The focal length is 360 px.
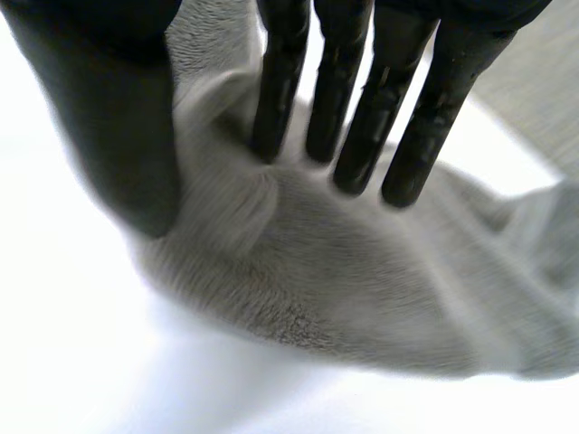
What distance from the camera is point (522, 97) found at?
24.64 inches

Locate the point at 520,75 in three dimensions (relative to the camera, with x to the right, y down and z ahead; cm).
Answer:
(41.6, -24.6, 62.6)

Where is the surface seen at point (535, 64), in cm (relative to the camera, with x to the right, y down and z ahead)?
(42.8, -25.7, 60.6)

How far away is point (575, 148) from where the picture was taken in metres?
0.569

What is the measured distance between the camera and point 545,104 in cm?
59.8

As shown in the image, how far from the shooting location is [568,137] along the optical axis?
0.576m

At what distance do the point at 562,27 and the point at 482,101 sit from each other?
0.153 meters

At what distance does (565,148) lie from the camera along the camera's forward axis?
22.84 inches

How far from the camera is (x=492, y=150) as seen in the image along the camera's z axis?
1.825ft

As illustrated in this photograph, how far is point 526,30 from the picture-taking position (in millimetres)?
614

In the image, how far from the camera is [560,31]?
57.4cm

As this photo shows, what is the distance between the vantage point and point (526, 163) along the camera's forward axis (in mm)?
566

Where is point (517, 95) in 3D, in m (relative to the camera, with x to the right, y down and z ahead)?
(0.415, -0.213, 0.633)

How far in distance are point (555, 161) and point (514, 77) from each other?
0.554 ft
